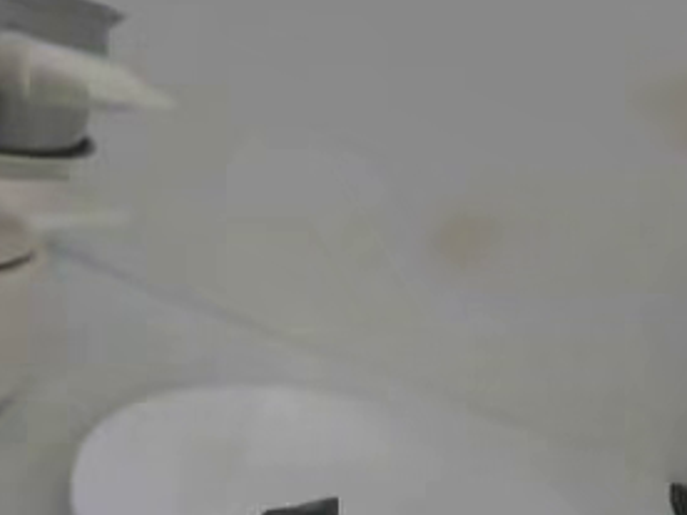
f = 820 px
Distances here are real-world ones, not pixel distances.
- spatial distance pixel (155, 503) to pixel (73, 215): 13.8 centimetres
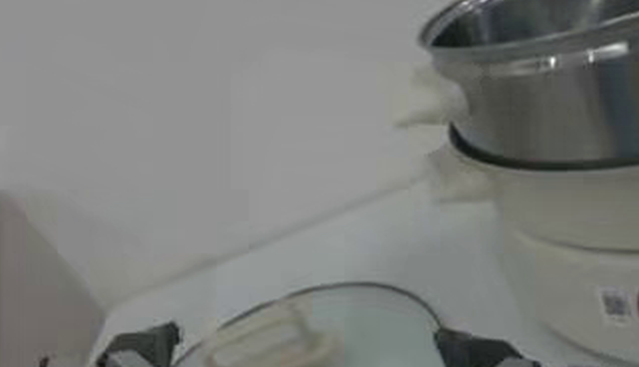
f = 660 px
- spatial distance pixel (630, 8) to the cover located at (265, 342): 39.6 centimetres
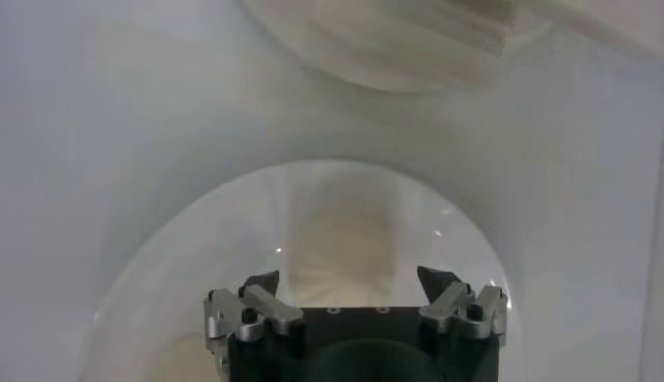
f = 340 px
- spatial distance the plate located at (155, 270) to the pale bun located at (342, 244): 12.3 centimetres
